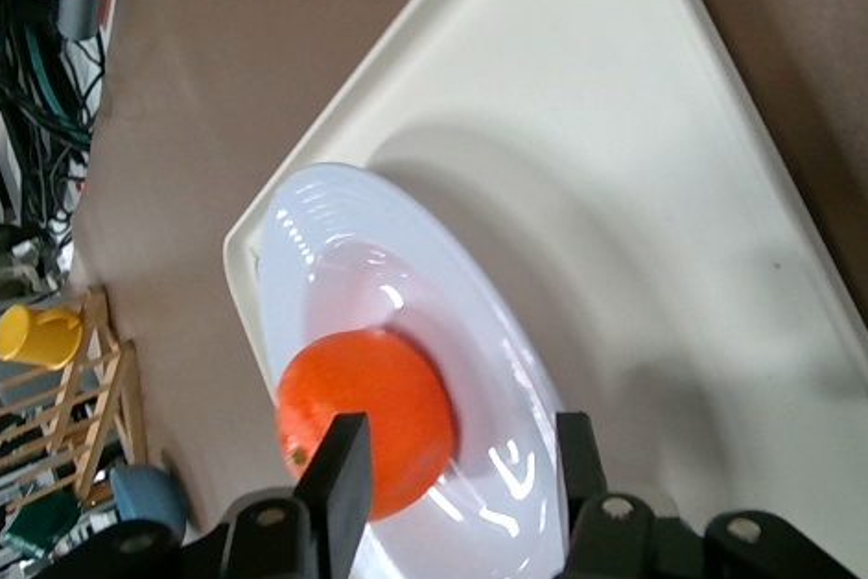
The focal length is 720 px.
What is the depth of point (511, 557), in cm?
26.6
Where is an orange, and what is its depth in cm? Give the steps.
Position in the image: (362, 369)
Opposite edges: (286, 371), (447, 461)
Span in the image = sqrt((447 - 286)**2 + (461 - 371)**2) = 184 px
Real span ~ 6.9 cm
Depth = focal length * real span / span in the image = 720 * 6.9 / 184 = 27.0 cm
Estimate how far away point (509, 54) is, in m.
0.216
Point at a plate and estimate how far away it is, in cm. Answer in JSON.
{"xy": [352, 253], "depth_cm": 27.5}
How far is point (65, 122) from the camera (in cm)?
76.2
